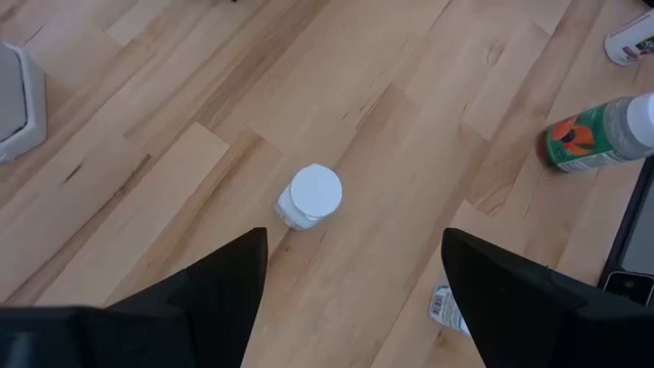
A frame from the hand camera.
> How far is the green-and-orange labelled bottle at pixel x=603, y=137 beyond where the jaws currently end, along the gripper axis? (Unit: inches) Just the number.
8.9
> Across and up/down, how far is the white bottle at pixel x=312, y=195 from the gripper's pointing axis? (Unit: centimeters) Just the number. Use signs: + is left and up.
2.3, -3.4
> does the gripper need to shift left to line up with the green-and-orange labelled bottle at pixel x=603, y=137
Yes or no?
No
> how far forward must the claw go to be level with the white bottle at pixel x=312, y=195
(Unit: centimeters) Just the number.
13.2
